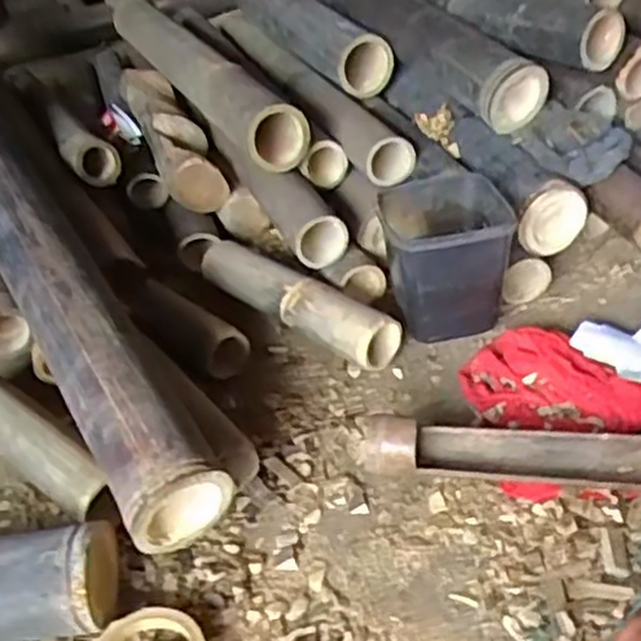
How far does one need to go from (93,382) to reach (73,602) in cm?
15.4

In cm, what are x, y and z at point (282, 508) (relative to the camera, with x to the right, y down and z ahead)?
(-3.0, 15.0, 63.4)

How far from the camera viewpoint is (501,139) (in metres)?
0.828

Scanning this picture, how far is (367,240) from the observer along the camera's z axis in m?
0.830

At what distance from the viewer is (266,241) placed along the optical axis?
3.090 feet

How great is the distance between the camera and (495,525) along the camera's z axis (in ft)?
1.957

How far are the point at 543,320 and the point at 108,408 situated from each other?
42.8 centimetres

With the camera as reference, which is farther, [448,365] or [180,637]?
[448,365]

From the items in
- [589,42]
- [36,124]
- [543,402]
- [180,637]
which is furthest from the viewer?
[36,124]

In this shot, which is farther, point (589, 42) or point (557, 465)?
point (589, 42)

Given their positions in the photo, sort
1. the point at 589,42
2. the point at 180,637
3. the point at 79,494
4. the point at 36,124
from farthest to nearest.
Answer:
the point at 36,124 → the point at 589,42 → the point at 79,494 → the point at 180,637

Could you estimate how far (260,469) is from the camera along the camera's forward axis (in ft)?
2.171

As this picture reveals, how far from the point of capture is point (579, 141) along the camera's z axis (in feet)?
2.649

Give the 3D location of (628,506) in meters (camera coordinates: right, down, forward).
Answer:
(0.230, 0.139, 0.588)

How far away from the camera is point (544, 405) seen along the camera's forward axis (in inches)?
26.68

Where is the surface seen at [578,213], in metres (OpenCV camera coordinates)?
(0.251, -0.105, 0.775)

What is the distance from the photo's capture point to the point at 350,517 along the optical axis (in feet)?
2.029

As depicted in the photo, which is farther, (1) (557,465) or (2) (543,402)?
(2) (543,402)

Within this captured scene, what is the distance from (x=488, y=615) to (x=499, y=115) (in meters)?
0.504

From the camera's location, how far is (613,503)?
0.591 meters

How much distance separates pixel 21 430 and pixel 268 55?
2.235 feet

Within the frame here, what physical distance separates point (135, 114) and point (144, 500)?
0.631m

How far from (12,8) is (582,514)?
156.0 centimetres
